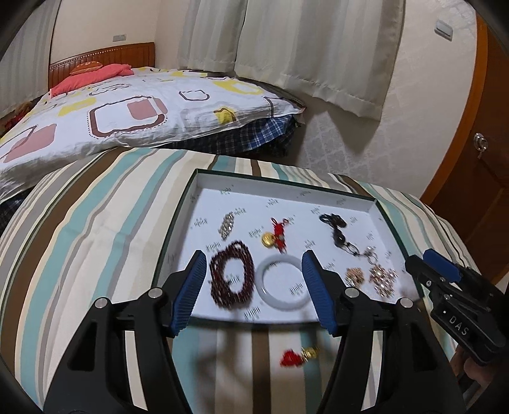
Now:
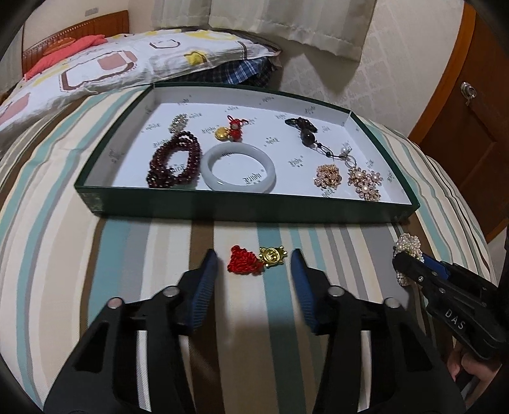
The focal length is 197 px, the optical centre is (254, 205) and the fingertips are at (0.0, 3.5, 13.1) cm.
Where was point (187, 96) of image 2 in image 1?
[229, 185]
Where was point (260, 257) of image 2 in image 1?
[302, 355]
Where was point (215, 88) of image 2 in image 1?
[257, 181]
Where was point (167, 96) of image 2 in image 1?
[210, 183]
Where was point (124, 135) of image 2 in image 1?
[177, 234]
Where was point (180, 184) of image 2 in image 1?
[242, 302]
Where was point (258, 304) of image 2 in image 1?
[298, 379]
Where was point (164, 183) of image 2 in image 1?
[227, 299]
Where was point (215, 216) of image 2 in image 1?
[270, 328]
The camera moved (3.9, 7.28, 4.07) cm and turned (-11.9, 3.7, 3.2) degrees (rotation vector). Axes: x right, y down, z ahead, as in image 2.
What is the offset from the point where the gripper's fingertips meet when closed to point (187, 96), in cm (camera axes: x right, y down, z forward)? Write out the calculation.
Same point in image 1: (229, 185)
Lens distortion: too large to triangulate
Estimated depth: about 24.8 cm
Right of the camera: about -10.1 cm
Down from the camera: about -16.2 cm
From the fingertips = (right, down, depth) - fingertips = (-10.1, -16.2, 24.8) - (0.0, 3.5, 13.1) = (-10.1, -19.7, 11.7) cm
Between the fingers? no
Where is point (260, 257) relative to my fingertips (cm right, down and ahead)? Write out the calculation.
Same point in image 1: (302, 355)
Lens distortion: too large to triangulate
Estimated depth: about 13.6 cm
Right of the camera = (x - centre x) * depth / focal length = (260 - 254) * 13.6 / 197 = 0.4 cm
Down from the camera = (y - centre y) * depth / focal length = (257 - 205) * 13.6 / 197 = 3.6 cm
From the fingertips = (right, down, depth) - fingertips = (0.4, 3.6, 13.6) - (0.0, 3.5, 13.1) = (0.4, 0.1, 0.5) cm
Between the fingers? yes
